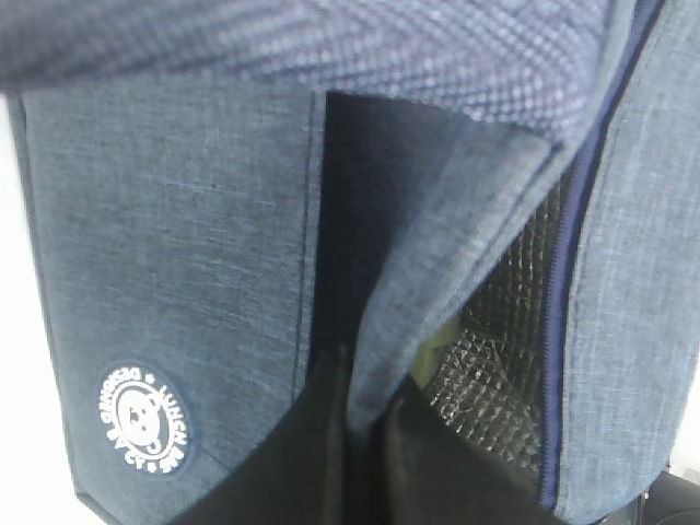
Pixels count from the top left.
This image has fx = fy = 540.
Depth to the point at column 2, row 195, please. Use mm. 218 mm
So how far away from us is the point at column 409, row 466 in this picture, in mm? 74 mm
Please determine whether the point at column 21, row 391 is closer to the camera than the point at column 473, row 510. no
Along the viewing direction, how far away is the point at column 419, row 491, in mm? 68 mm
need distance the point at column 473, row 510 to the point at column 409, row 466
Use mm. 12 mm
